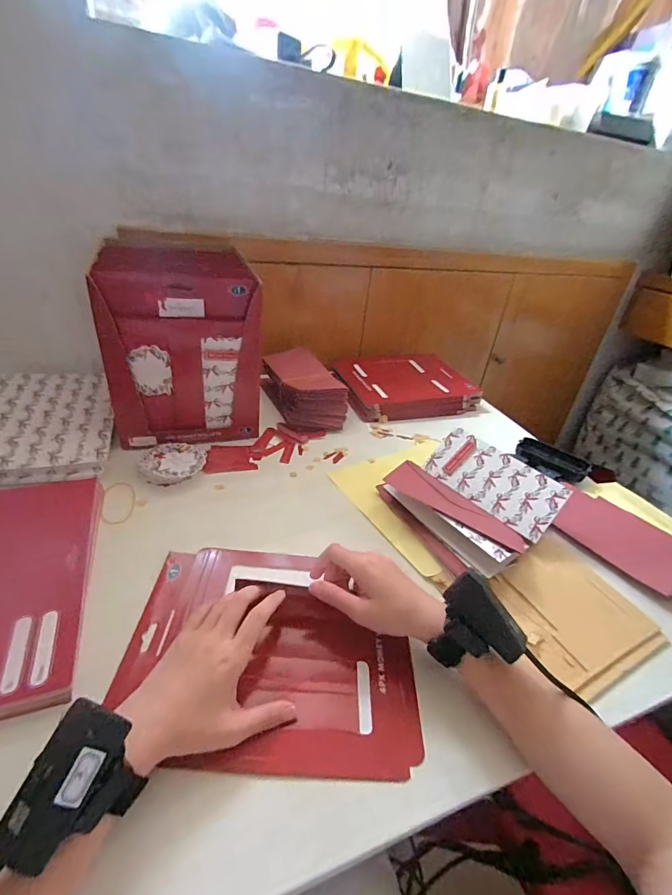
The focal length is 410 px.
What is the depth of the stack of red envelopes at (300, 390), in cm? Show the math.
Edges: (263, 390), (348, 390)
True span ≈ 15.6 cm
Span in pixels = 348 - 263 = 85 px
Distance = focal length · true span / span in pixels = 410 · 15.6 / 85 = 75.2 cm
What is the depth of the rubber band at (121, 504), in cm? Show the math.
Edges: (118, 482), (118, 525)
True span ≈ 5.3 cm
Span in pixels = 525 - 482 = 43 px
Distance = focal length · true span / span in pixels = 410 · 5.3 / 43 = 50.5 cm
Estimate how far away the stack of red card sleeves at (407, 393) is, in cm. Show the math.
Edges: (348, 396), (478, 388)
True span ≈ 27.5 cm
Span in pixels = √((478 - 348)² + (396 - 388)²) = 130 px
Distance = focal length · true span / span in pixels = 410 · 27.5 / 130 = 86.7 cm
